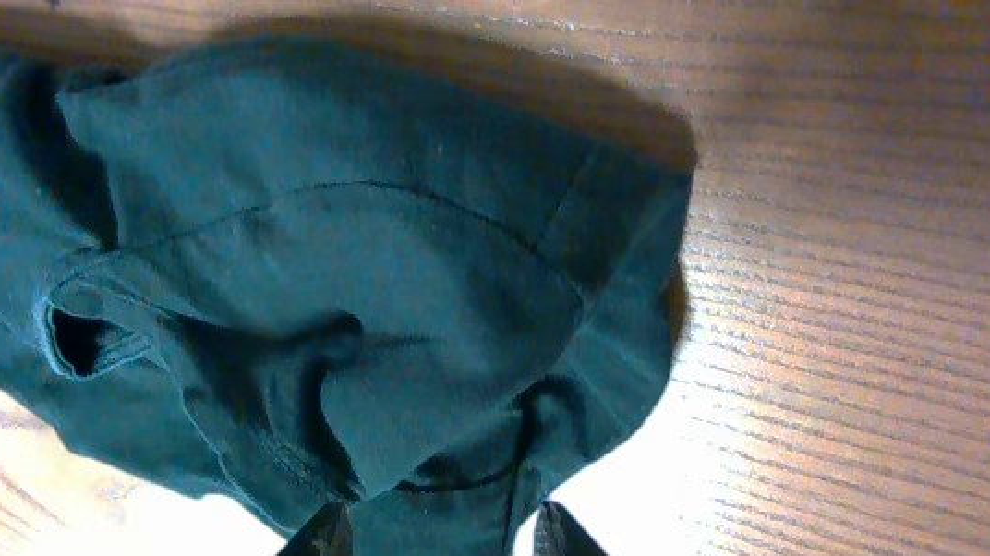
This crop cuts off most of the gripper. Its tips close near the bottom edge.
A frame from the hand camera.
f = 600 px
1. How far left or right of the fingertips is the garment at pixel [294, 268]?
Left: 3.6 cm.
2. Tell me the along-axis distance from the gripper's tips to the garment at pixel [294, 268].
6.5 cm.
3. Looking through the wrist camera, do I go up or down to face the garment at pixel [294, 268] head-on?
Up.
